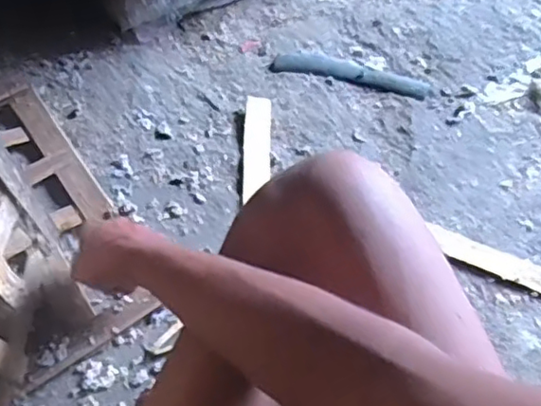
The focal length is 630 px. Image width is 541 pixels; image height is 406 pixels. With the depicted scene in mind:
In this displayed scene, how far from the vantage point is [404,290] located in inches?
16.52

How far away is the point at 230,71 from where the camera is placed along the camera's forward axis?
81.0 cm

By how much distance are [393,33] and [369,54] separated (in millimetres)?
52

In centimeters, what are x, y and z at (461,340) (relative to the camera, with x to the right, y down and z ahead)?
(12.4, 8.9, 41.6)

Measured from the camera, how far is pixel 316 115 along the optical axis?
2.555 ft

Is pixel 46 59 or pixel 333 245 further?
pixel 46 59

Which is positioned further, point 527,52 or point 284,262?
point 527,52

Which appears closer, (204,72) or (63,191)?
(63,191)

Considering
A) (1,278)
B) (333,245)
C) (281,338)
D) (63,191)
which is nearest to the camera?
(281,338)

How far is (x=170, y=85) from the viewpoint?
78.5 centimetres

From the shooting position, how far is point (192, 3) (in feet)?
2.678

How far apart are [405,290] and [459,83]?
0.465 m

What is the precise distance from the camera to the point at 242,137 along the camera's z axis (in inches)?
29.39

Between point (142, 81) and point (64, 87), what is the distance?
9.5 centimetres

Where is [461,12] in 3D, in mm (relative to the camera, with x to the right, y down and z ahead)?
(262, -260, 878)

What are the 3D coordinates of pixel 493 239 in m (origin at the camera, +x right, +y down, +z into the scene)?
(0.237, 0.039, 0.685)

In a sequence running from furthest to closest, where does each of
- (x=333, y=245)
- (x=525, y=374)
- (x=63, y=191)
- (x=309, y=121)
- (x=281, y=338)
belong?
(x=309, y=121)
(x=63, y=191)
(x=525, y=374)
(x=333, y=245)
(x=281, y=338)

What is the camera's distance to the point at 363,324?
0.330 metres

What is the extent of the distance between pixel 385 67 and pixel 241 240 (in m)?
0.440

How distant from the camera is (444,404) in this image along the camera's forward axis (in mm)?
269

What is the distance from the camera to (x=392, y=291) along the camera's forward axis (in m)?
0.419

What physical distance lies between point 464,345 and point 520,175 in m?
0.376

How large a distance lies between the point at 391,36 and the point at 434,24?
63mm
